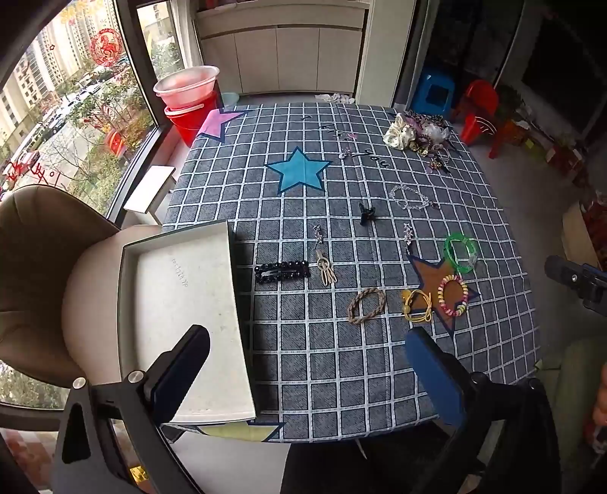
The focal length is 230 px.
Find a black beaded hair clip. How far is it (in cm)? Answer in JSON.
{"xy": [266, 273], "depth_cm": 34.5}
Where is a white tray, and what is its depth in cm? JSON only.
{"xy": [175, 284], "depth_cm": 34.8}
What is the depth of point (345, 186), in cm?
39.8
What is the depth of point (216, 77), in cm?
95.0
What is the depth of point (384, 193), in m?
0.386
